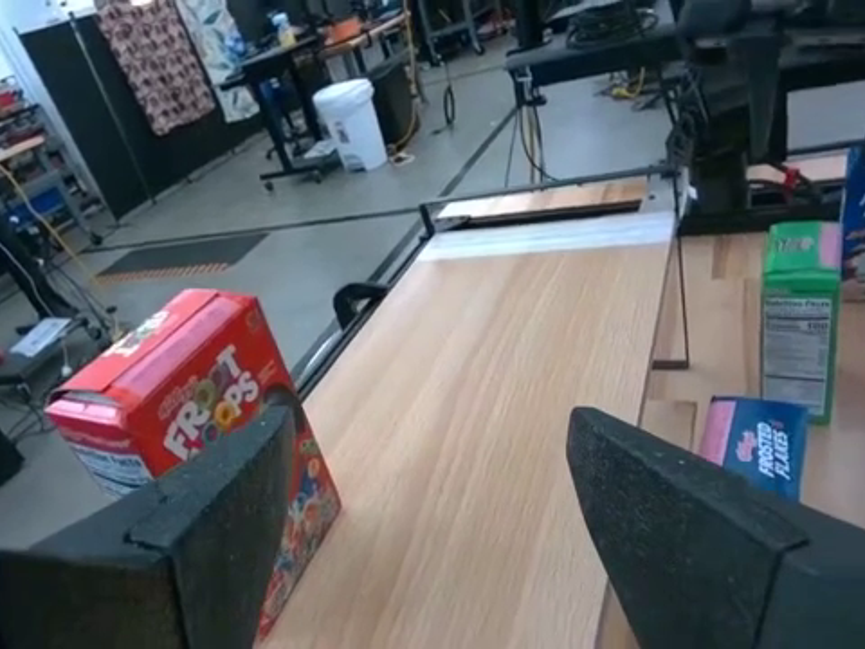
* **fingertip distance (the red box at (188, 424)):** 11.5 cm.
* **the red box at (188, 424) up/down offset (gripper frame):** 4.1 cm down.
